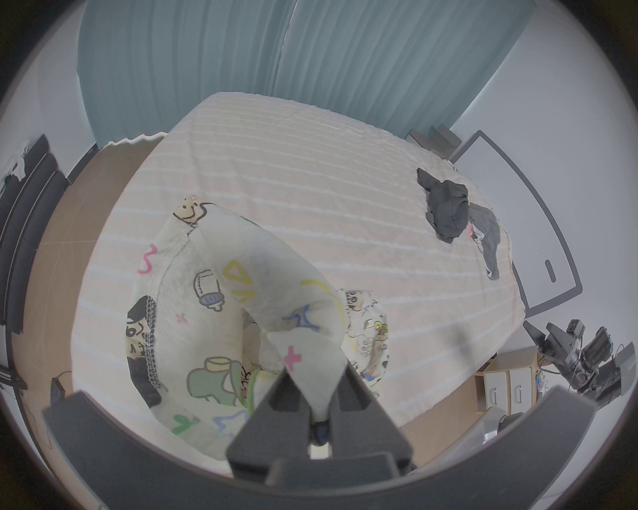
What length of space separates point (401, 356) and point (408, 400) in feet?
0.334

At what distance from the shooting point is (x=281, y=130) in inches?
23.62

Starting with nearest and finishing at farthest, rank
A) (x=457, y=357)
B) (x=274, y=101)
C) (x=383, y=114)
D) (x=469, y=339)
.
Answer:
1. (x=457, y=357)
2. (x=469, y=339)
3. (x=274, y=101)
4. (x=383, y=114)

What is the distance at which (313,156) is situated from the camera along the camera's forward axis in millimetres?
560

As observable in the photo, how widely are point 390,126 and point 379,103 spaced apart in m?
0.265

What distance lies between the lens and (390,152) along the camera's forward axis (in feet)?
2.701

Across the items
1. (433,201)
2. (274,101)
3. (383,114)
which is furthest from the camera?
(383,114)

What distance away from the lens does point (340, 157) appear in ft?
2.012

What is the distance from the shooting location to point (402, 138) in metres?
1.427

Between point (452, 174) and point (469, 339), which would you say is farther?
point (452, 174)

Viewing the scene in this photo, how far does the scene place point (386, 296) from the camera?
379 mm

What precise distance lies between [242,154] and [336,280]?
46.5 centimetres

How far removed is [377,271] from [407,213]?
1.007 feet

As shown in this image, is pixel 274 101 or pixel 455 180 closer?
pixel 274 101

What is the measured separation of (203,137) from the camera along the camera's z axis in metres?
0.454

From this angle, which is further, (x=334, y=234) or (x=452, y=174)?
(x=452, y=174)

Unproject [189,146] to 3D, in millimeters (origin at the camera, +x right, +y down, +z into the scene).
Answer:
(-411, -346, 415)

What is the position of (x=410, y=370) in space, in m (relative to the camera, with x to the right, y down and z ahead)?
(0.201, 0.254, 0.307)

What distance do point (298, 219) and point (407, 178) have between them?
24.77 inches

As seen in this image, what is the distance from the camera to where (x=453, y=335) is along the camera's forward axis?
15.29 inches

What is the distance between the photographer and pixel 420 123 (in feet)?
4.180

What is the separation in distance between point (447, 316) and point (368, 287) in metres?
0.288

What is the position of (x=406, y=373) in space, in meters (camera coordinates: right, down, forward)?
(0.191, 0.255, 0.302)
